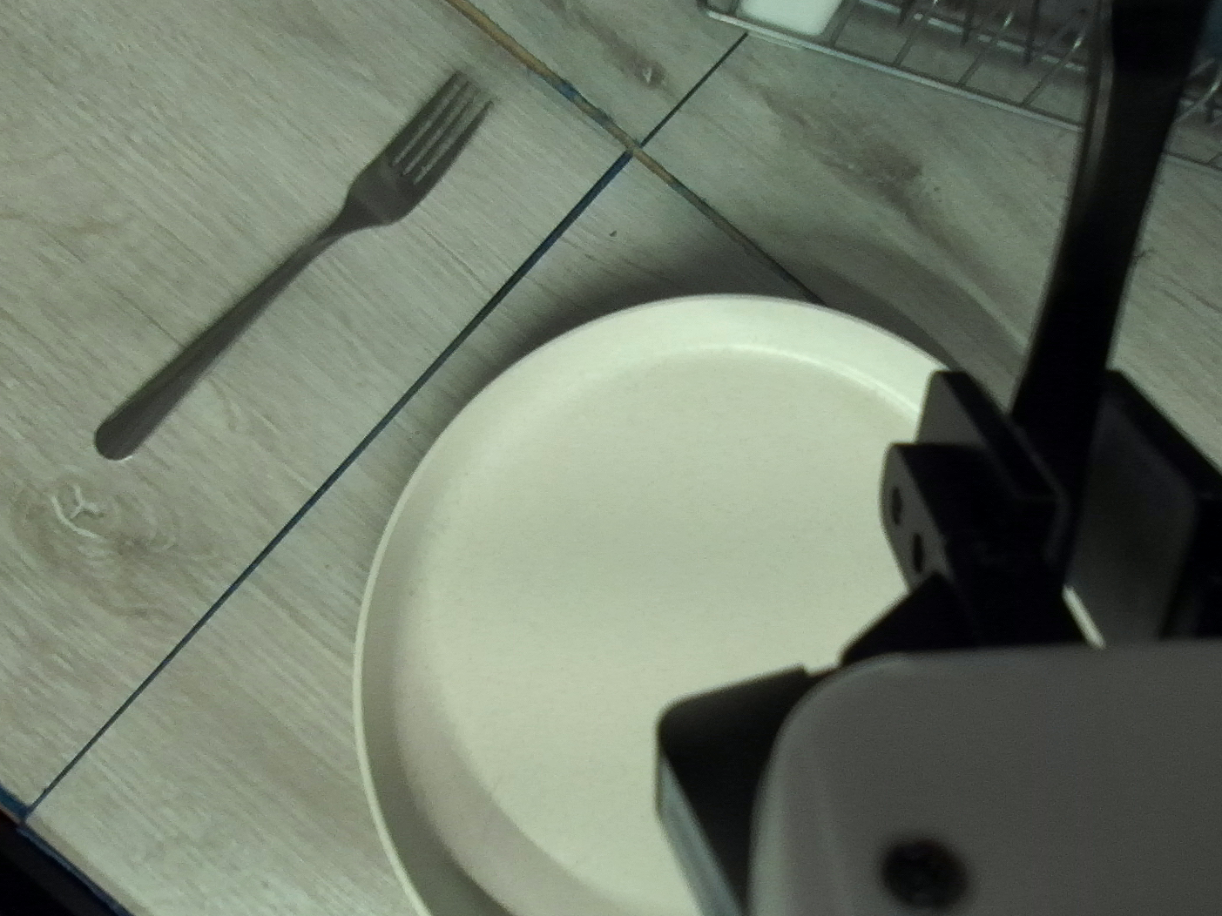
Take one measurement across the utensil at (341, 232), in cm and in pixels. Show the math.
Real size ≈ 18.7 cm
Endpoints: (113, 459), (482, 92)
Size in pixels = √((482 − 113)² + (459 − 92)²) = 520 px
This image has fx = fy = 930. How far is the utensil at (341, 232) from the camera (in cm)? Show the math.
Depth = focal length × real size / size in pixels = 930 × 18.7 / 520 = 33.4 cm
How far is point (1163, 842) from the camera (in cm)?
6.8
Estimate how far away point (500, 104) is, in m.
0.358
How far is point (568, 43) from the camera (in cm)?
36.6
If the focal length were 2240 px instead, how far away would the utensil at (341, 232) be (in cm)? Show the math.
Depth = focal length × real size / size in pixels = 2240 × 18.7 / 520 = 80.6 cm
